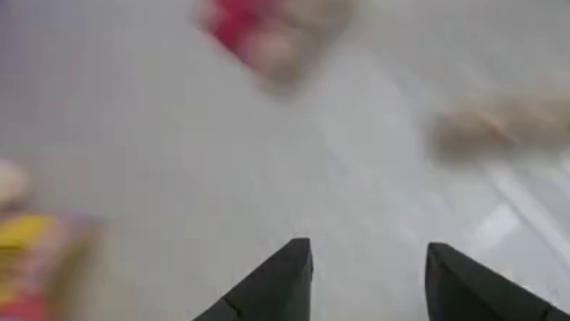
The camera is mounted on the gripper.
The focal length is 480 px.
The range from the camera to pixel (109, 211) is 27.0 cm.
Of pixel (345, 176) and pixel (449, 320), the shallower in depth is pixel (449, 320).
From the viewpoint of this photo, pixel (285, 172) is 23.4 cm away.
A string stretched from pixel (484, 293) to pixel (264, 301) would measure 3.6 cm.
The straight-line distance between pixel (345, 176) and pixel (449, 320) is 13.6 cm.
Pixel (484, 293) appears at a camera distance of 7.5 cm.
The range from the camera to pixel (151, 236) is 25.2 cm.
